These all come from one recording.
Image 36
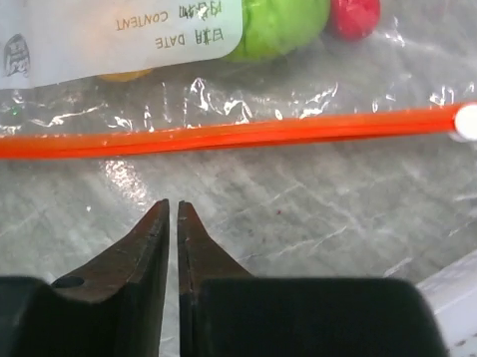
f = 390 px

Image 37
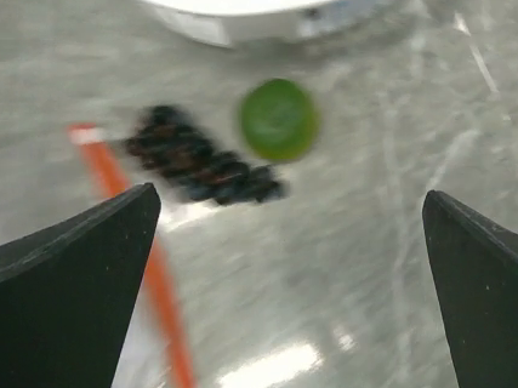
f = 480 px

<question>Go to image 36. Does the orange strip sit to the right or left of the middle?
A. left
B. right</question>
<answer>B. right</answer>
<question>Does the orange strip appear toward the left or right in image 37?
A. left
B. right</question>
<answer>A. left</answer>
